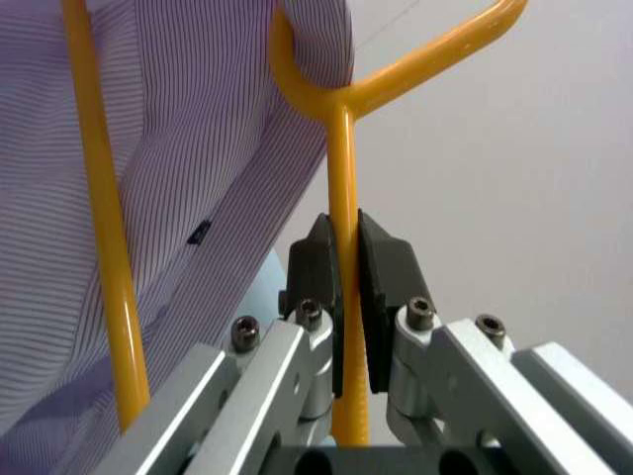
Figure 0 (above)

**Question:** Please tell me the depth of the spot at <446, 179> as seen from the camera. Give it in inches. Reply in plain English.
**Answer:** It's 23.8 inches away.

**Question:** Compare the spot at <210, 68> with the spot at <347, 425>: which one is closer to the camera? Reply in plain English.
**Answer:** That would be the spot at <347, 425>.

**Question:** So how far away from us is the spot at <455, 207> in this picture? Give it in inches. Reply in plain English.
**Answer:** Looks like 23.5 inches.

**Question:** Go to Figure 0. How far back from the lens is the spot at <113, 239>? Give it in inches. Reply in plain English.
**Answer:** 5.1 inches, roughly.

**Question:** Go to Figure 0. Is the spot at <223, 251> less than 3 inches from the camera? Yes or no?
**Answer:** no

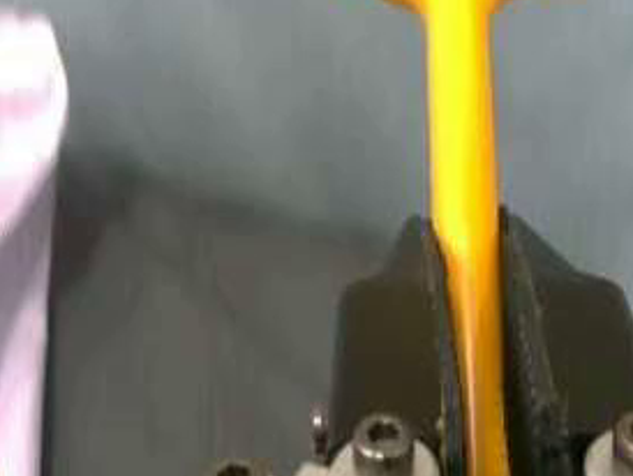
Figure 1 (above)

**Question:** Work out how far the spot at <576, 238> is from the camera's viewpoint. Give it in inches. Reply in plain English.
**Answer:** Looks like 15.3 inches.

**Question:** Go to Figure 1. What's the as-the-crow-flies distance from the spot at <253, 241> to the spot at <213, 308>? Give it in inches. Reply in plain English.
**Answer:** The distance is about 1.9 inches.

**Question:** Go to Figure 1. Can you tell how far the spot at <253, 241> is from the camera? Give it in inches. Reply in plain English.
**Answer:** The camera is 17.6 inches from the spot at <253, 241>.

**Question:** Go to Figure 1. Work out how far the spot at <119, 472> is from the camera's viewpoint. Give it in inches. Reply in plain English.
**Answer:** About 13.6 inches from the camera.

